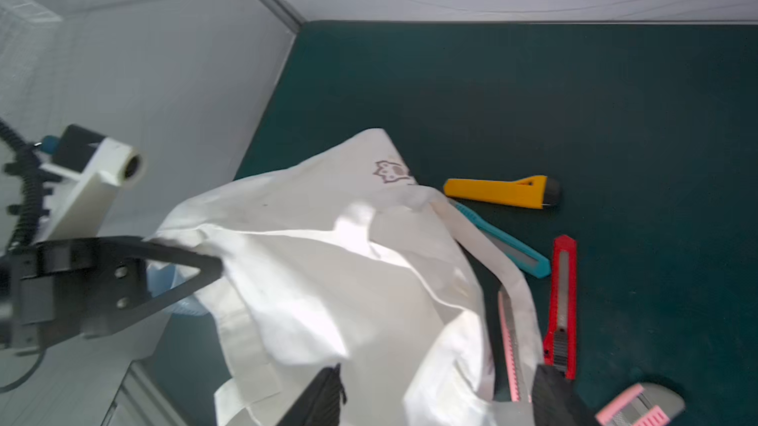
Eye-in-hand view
Give me the fingertip distance to the red cutter @ <561, 332>.
A) 12 inches B) 8 inches C) 5 inches D) 3 inches
A)
